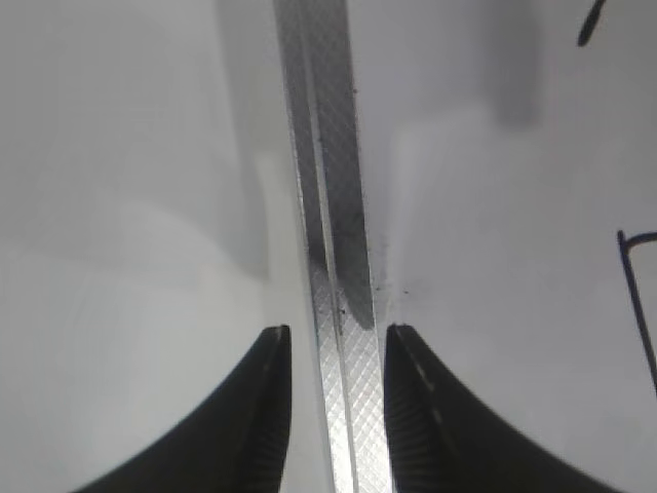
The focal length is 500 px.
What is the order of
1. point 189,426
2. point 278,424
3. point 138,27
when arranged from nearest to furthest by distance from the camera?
1. point 189,426
2. point 278,424
3. point 138,27

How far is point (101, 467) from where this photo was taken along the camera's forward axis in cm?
15.5

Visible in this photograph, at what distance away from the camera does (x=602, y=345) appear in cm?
14.8

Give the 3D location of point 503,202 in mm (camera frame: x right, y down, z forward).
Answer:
(48, -7, 139)

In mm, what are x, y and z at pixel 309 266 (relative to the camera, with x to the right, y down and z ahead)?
(-5, 10, 140)

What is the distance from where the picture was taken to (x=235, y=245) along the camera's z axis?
0.465ft

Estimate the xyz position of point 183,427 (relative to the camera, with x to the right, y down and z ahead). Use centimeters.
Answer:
(-2.2, 3.0, 7.6)

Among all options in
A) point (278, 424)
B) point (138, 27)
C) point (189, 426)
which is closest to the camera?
point (189, 426)

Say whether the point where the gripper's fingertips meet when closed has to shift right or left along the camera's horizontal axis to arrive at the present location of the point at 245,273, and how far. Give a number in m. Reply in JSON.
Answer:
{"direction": "left", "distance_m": 0.026}

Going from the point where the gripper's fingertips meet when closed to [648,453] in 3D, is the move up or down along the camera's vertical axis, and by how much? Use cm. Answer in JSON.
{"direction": "down", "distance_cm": 3.3}

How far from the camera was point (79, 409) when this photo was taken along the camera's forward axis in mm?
151

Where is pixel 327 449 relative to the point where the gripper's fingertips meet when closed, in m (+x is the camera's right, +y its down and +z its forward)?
(-0.003, 0.031, 0.033)

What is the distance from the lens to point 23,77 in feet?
0.432

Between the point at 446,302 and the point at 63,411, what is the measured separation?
4.61 inches

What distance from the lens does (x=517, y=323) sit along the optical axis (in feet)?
0.483

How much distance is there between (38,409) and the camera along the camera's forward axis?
15.0 cm

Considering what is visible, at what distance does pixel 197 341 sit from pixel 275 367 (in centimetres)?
6.0

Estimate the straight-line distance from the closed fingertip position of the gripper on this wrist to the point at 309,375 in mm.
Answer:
33

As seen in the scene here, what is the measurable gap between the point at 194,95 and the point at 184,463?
95 millimetres

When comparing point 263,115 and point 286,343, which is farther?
point 263,115

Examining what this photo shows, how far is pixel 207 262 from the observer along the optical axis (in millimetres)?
142

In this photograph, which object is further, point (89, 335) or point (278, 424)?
point (89, 335)

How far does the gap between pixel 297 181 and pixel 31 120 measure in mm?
71

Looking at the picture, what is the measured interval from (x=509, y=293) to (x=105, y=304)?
0.115m

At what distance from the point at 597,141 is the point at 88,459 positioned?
6.78 inches

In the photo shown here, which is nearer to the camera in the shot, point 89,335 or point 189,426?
point 189,426

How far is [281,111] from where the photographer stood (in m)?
0.134
